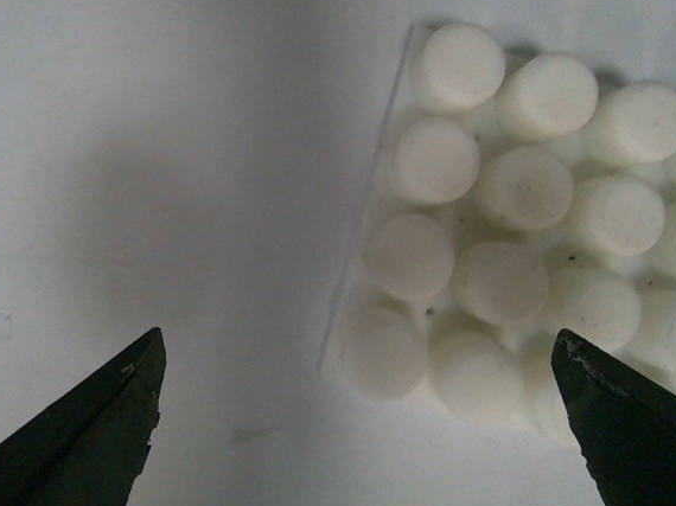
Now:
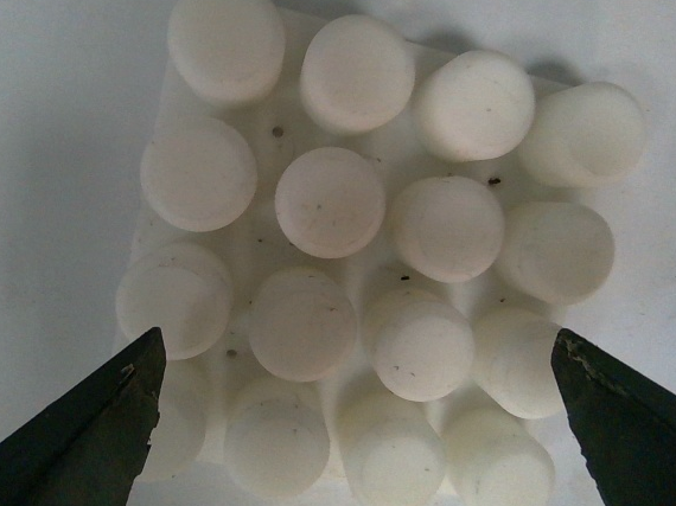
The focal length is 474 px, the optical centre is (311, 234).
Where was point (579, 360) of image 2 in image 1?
on the gripper
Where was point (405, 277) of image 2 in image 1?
[571, 258]
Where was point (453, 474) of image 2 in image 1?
hidden
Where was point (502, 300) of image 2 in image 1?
[653, 280]
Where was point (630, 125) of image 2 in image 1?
out of view
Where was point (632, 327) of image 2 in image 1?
out of view
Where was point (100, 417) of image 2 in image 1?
on the gripper
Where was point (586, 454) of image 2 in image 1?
on the gripper
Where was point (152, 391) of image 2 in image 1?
on the gripper
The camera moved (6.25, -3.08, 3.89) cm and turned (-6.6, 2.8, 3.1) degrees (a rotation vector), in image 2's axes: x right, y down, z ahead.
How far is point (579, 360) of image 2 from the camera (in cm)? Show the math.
Match in image 1: it moves with the camera, so can't triangulate
Estimated depth ≈ 9.1 cm
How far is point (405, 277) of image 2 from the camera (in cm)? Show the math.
Match in image 1: (571, 258)
Lens distortion: small
With the camera's turn undone = (571, 258) rotated by (6.6, -2.8, -3.1) degrees = (542, 190)
Shift in x = 542 − 405 = 137 px
Pixels from centre = 542 − 311 = 231 px
Depth = (focal length × move right − pixels from centre × move ahead) ÷ shift = (474 × 6.25 − 231 × 3.89) ÷ 137 = (2962.5 − 898.59) ÷ 137 = 2063.91 ÷ 137 = 15.1 cm
